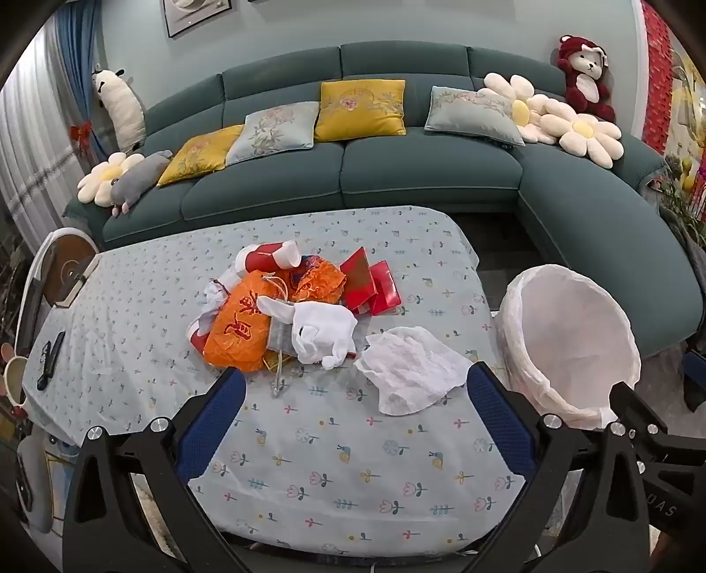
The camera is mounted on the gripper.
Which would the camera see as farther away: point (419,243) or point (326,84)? point (326,84)
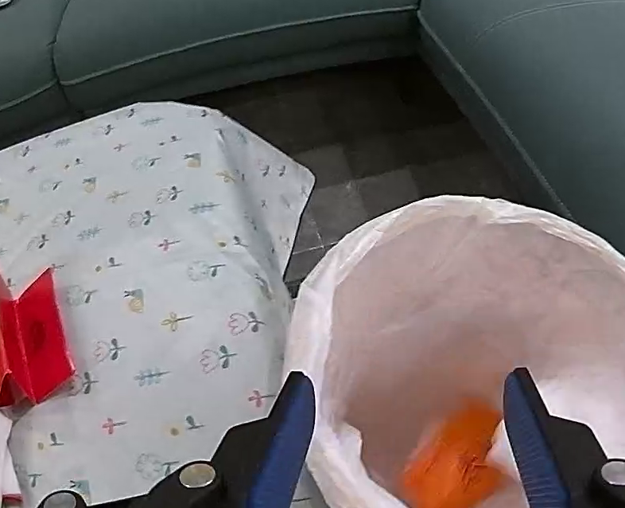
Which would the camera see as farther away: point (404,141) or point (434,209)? point (404,141)
